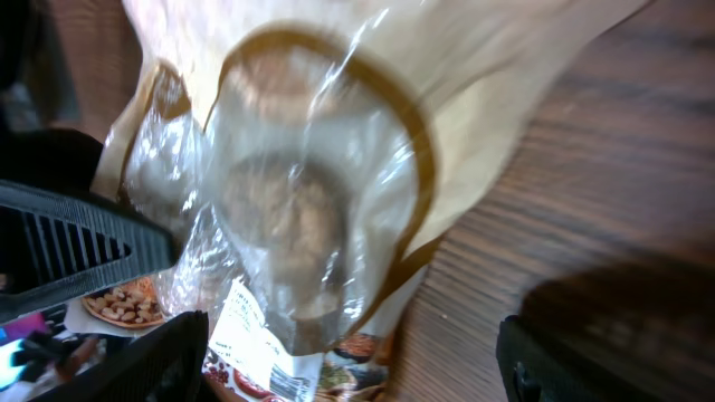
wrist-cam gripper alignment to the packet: 0.011 m to the left, 0.045 m up
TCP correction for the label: 0.025 m to the left, 0.040 m down
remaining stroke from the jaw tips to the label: 0.020 m
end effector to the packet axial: 0.041 m
